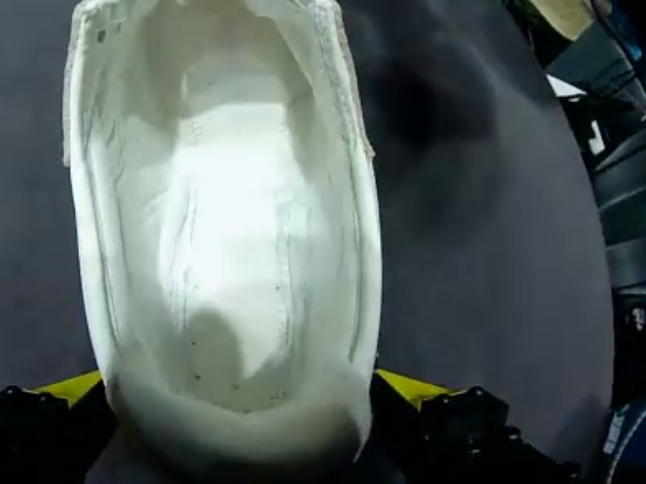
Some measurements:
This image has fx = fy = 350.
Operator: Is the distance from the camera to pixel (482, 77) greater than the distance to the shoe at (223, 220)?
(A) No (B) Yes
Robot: B
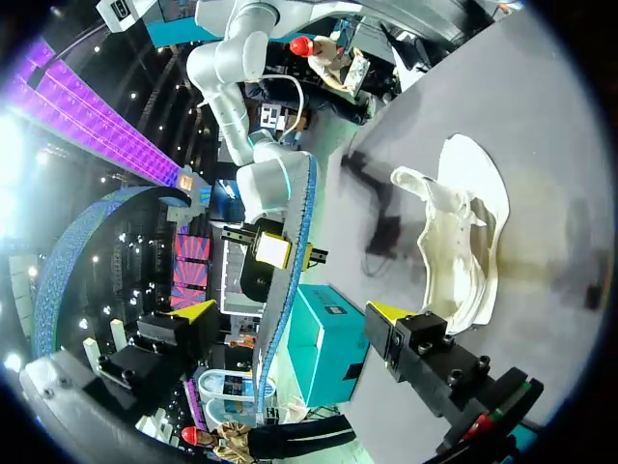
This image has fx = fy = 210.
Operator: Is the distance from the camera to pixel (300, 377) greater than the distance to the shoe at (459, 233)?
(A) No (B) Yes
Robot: B
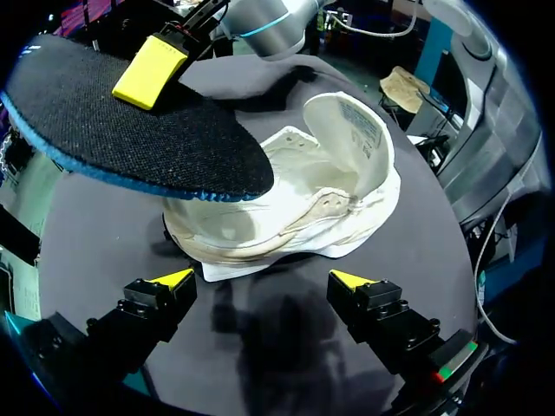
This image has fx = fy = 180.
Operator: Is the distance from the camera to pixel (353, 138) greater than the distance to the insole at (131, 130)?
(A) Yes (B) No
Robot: A
